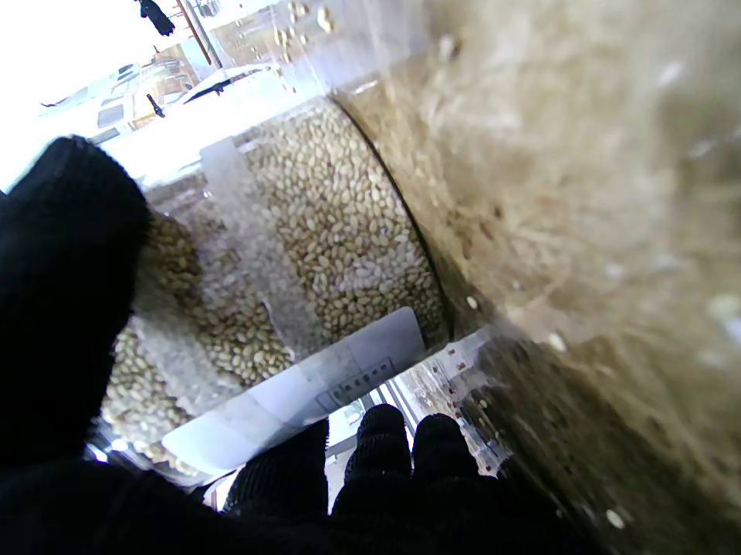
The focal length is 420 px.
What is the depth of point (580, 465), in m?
0.07
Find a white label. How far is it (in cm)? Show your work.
Position in the image: (299, 393)
Opposite edges: (182, 460), (420, 332)
Size in pixels = sqrt((420 - 182)^2 + (460 - 332)^2) = 270 px
True size ≈ 5.8 cm
Depth = focal length * true size / size in pixels = 420 * 5.8 / 270 = 9.0 cm
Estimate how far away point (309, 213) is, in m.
0.09
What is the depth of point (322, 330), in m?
0.09
